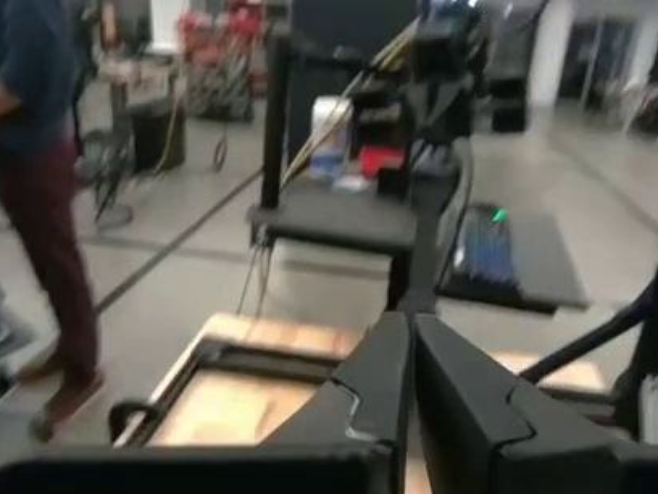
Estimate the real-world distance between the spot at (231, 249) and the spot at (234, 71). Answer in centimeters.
190.0 cm
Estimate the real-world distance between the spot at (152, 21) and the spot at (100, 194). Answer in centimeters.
156.6 cm
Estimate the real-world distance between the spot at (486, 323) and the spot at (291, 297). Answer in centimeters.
84.1 cm
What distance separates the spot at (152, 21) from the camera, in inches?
154.2 in
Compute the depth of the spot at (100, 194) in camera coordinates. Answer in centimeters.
313.3 cm
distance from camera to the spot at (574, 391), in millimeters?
782 mm
